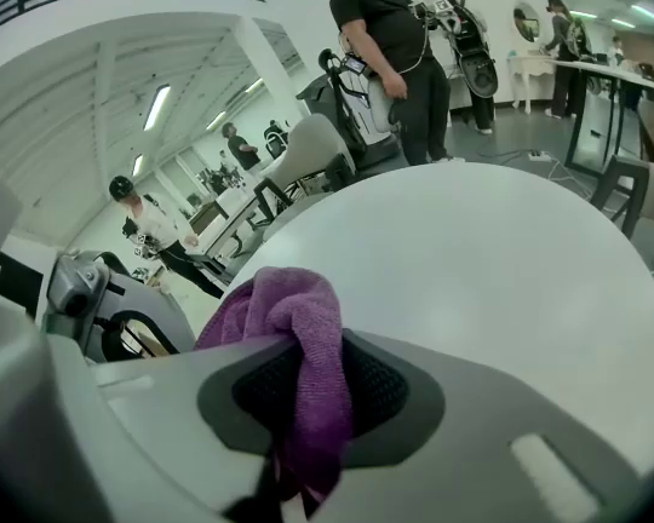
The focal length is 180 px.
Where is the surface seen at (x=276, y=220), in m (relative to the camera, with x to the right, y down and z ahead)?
(-0.262, -0.209, 0.916)

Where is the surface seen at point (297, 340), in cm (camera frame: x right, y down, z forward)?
(-1.4, 3.7, 8.3)

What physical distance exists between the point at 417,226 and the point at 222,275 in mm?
1497

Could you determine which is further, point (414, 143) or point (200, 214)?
point (200, 214)

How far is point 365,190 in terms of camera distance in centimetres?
28.3

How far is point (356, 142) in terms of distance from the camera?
122.8 cm

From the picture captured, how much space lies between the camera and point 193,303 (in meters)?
2.240

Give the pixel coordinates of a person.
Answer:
(391, 47)

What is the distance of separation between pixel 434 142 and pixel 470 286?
1465mm

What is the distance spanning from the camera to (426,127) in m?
0.898

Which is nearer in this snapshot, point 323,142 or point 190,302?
point 323,142

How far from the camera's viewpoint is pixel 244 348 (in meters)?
0.076

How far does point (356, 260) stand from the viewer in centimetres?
21.4

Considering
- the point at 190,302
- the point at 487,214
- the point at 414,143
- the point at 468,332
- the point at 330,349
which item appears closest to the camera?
the point at 330,349

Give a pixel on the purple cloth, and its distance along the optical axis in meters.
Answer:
(292, 315), 0.085 meters

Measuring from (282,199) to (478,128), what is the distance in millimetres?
2247

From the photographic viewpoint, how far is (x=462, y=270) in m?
0.143

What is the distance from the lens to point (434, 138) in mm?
1043

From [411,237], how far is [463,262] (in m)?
0.061
